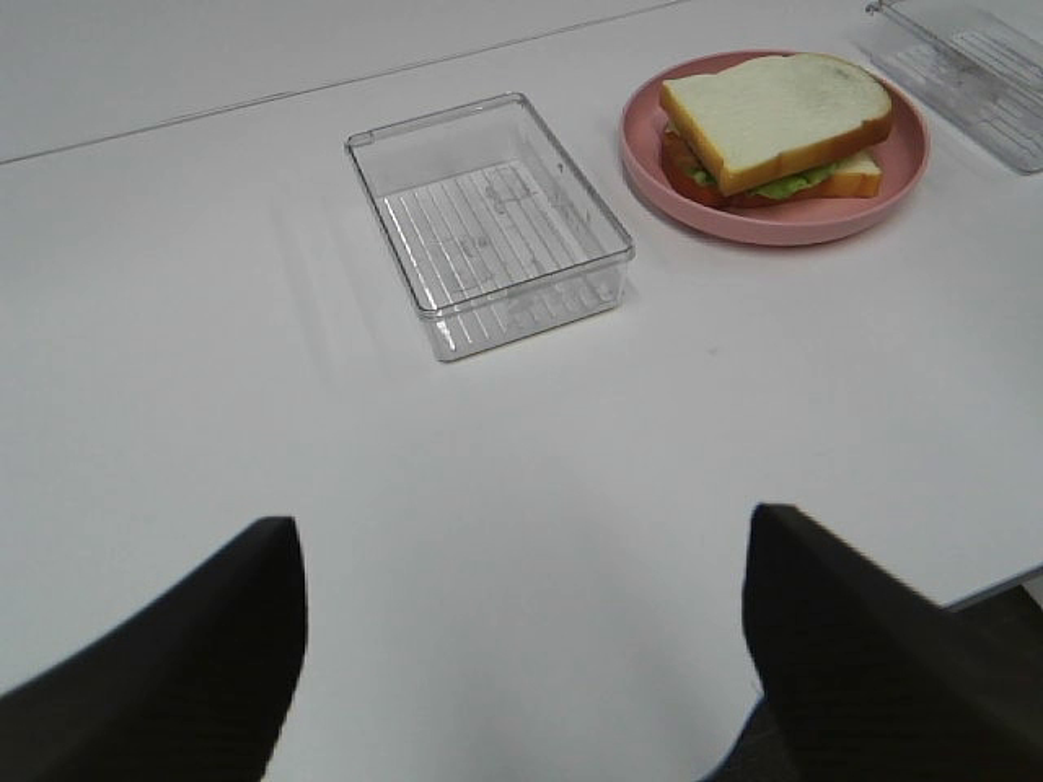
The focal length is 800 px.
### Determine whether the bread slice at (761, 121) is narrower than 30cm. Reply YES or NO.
YES

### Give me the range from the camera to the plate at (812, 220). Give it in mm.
Approximately 533mm.

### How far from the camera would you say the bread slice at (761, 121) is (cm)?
Roughly 52.8cm from the viewpoint.

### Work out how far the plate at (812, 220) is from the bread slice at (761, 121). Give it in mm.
approx 73mm

